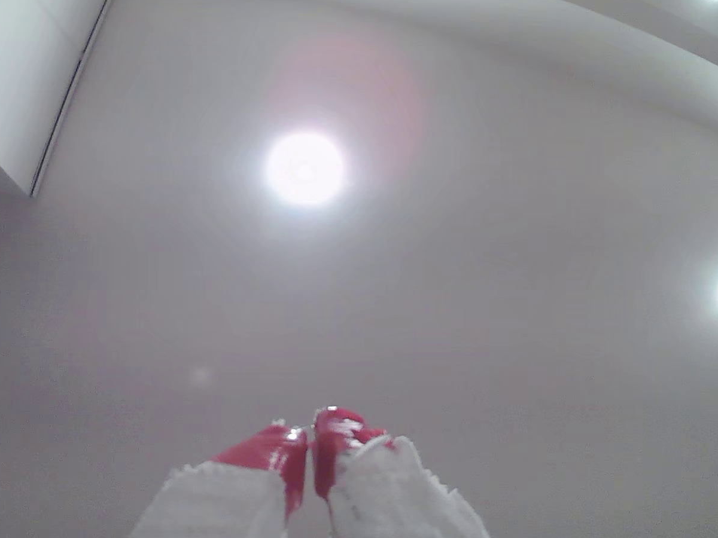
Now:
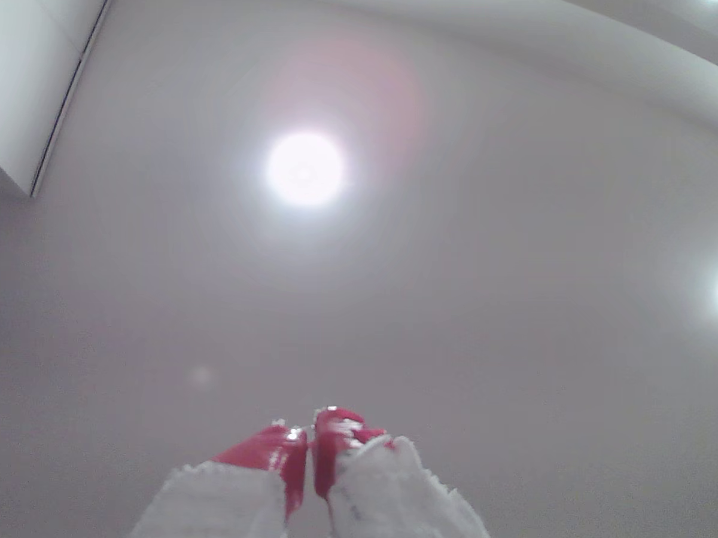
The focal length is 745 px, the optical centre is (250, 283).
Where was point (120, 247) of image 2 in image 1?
[120, 247]
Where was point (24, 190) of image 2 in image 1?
[24, 190]
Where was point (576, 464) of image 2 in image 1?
[576, 464]
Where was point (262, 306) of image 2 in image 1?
[262, 306]
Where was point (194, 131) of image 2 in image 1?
[194, 131]
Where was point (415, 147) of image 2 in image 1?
[415, 147]
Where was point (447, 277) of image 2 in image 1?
[447, 278]
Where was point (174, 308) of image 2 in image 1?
[174, 308]
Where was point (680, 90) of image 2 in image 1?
[680, 91]
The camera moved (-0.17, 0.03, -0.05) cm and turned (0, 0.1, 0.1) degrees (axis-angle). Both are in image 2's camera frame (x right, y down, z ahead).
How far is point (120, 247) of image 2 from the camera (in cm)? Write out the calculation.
Match in image 1: (120, 247)
Lens distortion: small
Corrected for the turn = (120, 247) rotated by (0, -0.1, -0.1) degrees = (119, 247)
Disparity in x = 119 - 120 = -1 px, too small to triangulate
Depth ≈ 113.2 cm
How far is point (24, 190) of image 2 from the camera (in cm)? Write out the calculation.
Match in image 1: (24, 190)
Lens distortion: too large to triangulate
Depth ≈ 111.2 cm
